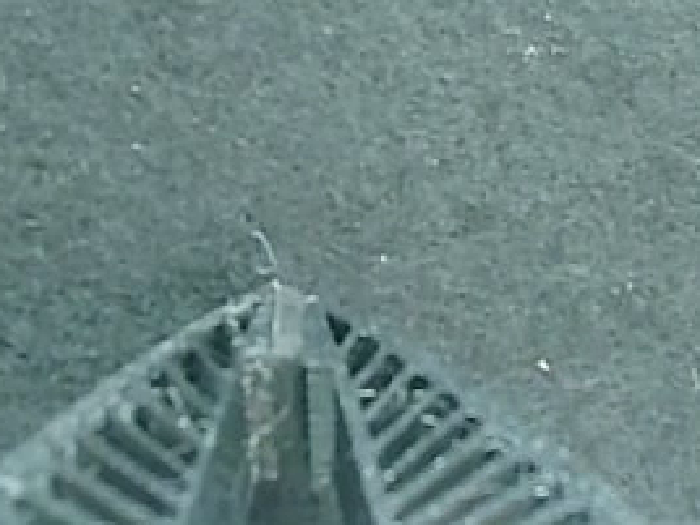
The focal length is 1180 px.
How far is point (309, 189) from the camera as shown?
134 millimetres

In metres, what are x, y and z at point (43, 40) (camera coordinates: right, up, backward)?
(-0.035, 0.025, -0.132)

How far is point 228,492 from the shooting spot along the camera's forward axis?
4.30 inches

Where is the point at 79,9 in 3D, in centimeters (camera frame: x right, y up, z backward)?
(-3.1, 2.9, -13.2)

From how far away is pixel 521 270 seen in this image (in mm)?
136

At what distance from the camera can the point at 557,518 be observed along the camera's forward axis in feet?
0.31

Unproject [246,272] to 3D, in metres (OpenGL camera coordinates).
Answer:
(-0.012, -0.001, -0.133)

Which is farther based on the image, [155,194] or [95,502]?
[155,194]

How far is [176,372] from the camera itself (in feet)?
0.37

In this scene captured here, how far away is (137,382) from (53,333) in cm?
2.6

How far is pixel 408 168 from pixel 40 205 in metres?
0.04

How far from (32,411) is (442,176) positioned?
0.170 ft

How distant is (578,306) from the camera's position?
13.7 centimetres

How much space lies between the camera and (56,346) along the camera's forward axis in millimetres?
131

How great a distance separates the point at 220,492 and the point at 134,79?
0.163 ft

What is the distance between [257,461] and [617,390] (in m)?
0.04

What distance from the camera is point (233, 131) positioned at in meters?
0.13

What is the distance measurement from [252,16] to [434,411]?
0.05 m

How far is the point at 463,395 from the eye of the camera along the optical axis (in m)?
0.11

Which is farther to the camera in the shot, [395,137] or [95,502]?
[395,137]

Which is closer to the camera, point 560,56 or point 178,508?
point 178,508
